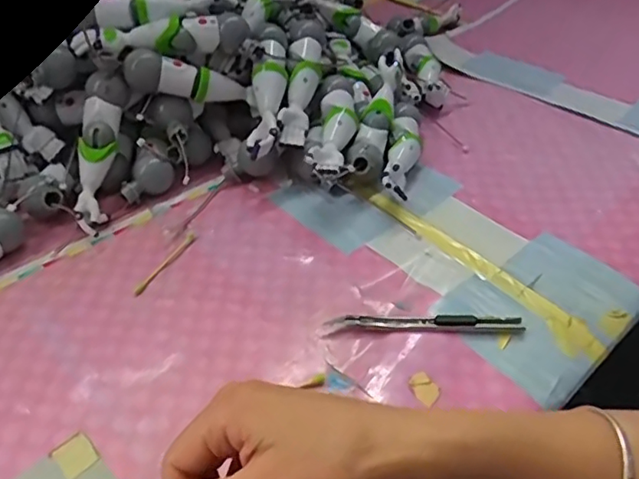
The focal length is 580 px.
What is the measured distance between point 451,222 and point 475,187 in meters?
0.061

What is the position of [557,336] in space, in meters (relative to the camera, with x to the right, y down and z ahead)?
(0.169, 0.069, 0.416)

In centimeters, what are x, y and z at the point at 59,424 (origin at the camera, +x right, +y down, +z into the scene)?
(-15.9, 11.3, 35.8)

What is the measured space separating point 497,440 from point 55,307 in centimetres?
32.4

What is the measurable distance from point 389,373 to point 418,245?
5.08 inches

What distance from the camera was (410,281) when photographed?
0.449 meters

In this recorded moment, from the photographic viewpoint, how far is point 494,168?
55.9cm

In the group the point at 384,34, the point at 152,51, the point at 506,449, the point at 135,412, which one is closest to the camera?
the point at 506,449

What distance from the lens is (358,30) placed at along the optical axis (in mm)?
647

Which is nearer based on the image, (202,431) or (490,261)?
(202,431)

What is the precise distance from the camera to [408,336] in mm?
406

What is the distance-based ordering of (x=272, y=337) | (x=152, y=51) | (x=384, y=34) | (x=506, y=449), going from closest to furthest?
(x=506, y=449) → (x=272, y=337) → (x=152, y=51) → (x=384, y=34)

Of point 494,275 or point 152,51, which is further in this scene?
point 152,51

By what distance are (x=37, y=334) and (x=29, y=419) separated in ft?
0.229

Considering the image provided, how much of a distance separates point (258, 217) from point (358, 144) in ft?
0.371

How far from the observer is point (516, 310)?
1.385 ft

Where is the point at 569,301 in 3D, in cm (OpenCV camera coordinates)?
(18.9, 4.7, 44.1)

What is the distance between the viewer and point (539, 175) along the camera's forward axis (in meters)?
0.543

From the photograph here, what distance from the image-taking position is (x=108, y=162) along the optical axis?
492mm

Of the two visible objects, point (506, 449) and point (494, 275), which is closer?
point (506, 449)

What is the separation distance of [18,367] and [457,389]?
29.1cm

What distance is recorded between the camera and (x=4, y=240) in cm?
46.1

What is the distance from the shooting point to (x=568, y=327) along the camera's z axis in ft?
1.377
